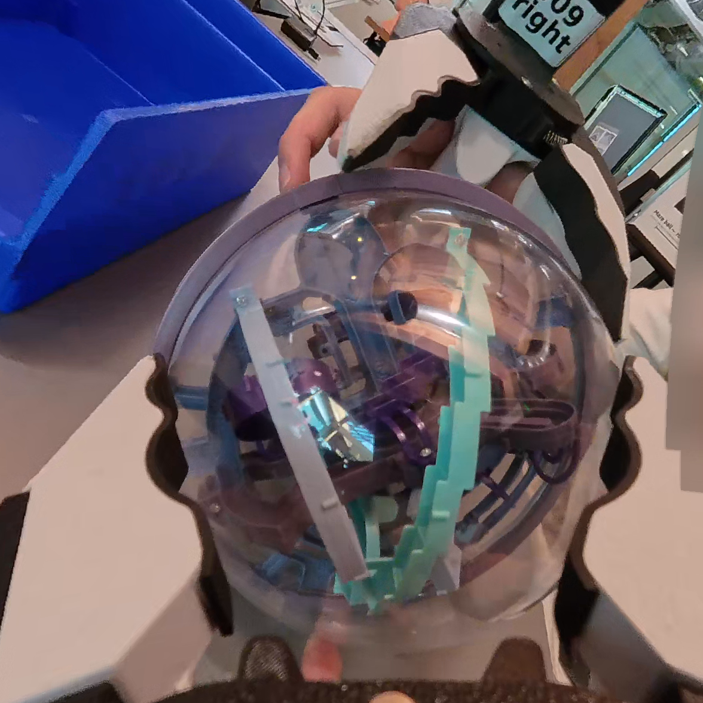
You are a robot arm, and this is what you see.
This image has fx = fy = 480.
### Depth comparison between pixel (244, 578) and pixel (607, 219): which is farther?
pixel (607, 219)

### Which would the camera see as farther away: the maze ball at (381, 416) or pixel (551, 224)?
pixel (551, 224)

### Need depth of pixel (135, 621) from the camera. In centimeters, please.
6.3 cm

